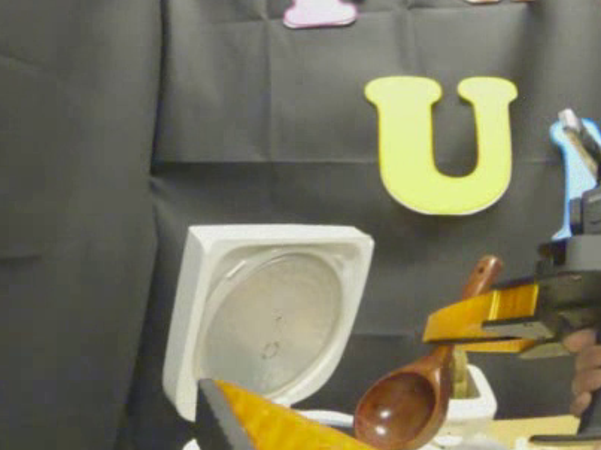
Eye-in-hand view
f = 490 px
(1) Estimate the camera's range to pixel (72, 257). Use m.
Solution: The camera is 0.876 metres from pixel (72, 257).
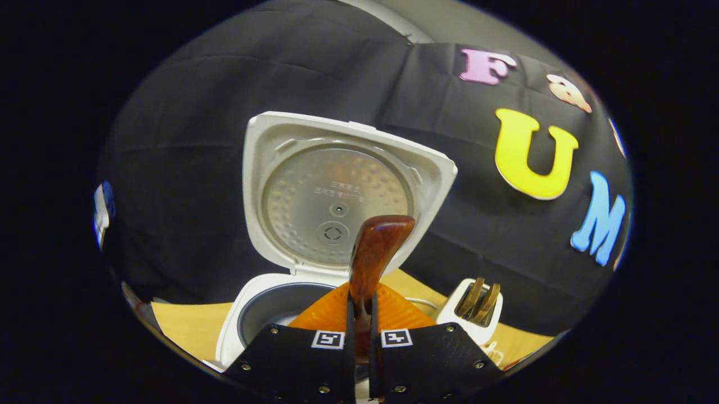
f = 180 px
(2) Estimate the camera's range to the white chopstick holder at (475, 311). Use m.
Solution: The camera is 0.210 metres from the white chopstick holder at (475, 311).
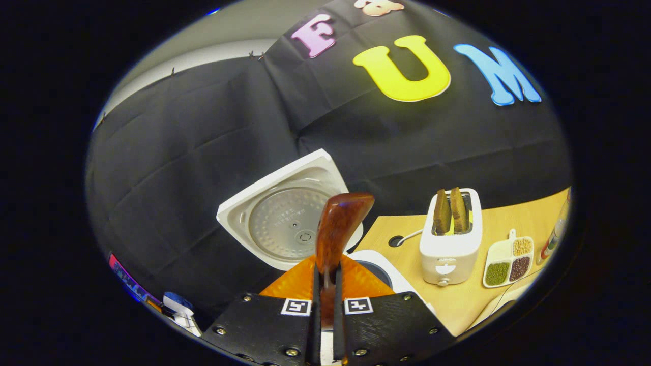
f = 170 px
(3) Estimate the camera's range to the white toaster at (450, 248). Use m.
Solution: The camera is 0.202 metres from the white toaster at (450, 248).
